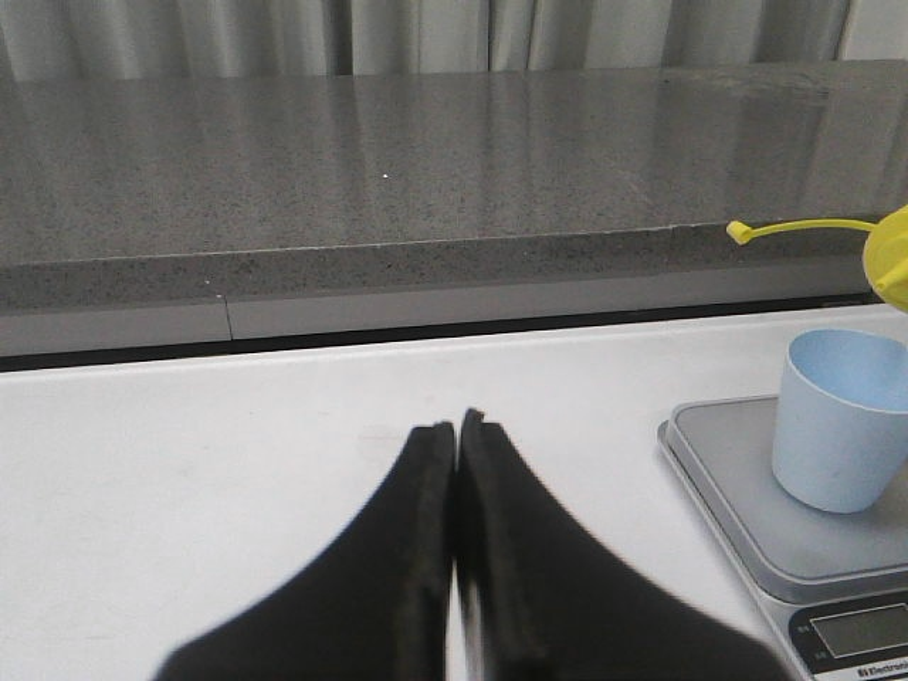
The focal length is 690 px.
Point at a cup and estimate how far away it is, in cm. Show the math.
Position in the image: (840, 446)
Opposite edges: (834, 510), (852, 331)
Span in pixels = sqrt((852 - 834)**2 + (510 - 331)**2) = 180 px
Physical span ~ 10.0 cm
Depth = focal length * physical span / span in pixels = 690 * 10.0 / 180 = 38.3 cm
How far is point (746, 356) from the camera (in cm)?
58.9
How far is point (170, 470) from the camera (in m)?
0.47
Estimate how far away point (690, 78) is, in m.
1.07
